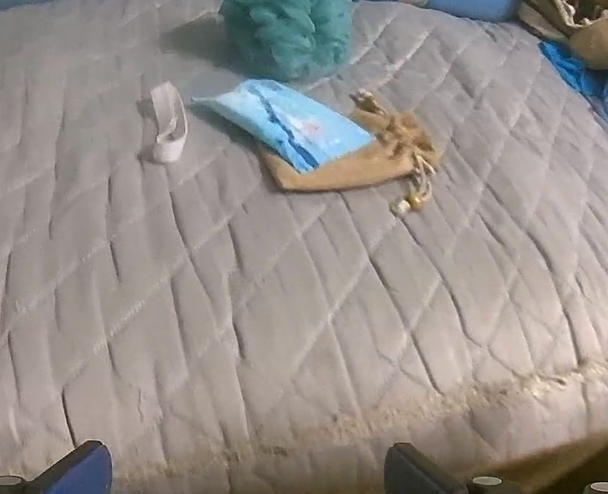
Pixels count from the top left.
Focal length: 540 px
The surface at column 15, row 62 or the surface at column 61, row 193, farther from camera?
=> surface at column 15, row 62
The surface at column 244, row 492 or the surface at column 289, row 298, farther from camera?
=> surface at column 289, row 298
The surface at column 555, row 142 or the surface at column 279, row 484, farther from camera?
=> surface at column 555, row 142
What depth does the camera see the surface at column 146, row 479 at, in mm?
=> 228
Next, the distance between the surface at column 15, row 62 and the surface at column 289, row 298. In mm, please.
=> 354
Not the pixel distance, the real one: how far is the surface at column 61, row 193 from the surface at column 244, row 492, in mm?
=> 218
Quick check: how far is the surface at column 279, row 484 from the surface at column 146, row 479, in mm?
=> 66
